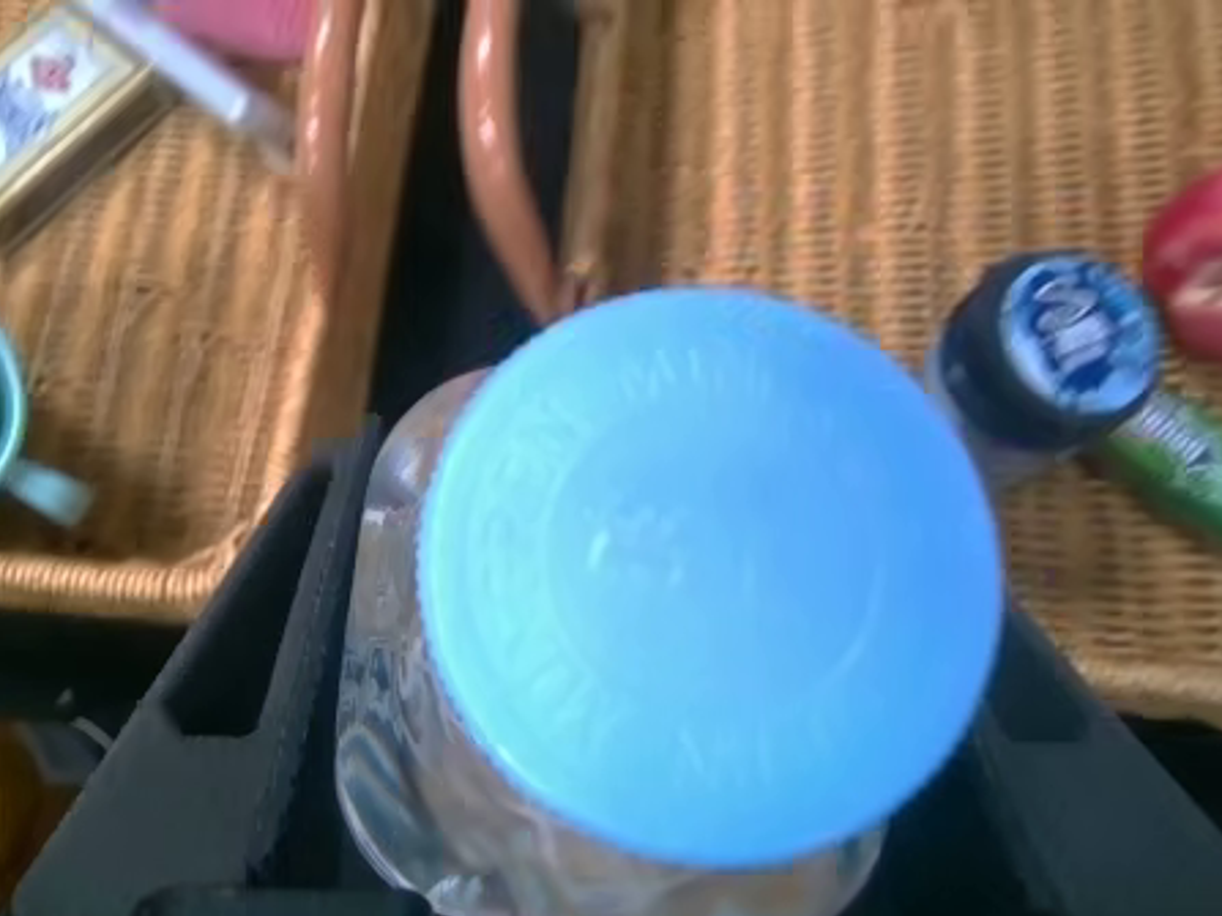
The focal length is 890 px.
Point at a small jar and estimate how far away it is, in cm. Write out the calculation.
Position in the image: (1042, 365)
Opposite edges: (989, 268), (1097, 439)
Apparent span = sqrt((1097 - 989)^2 + (439 - 268)^2) = 202 px
Actual span: about 5.0 cm
Depth = focal length * actual span / apparent span = 890 * 5.0 / 202 = 22.0 cm
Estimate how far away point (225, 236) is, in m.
0.356
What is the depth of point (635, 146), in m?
0.348
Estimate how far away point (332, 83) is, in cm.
21.9
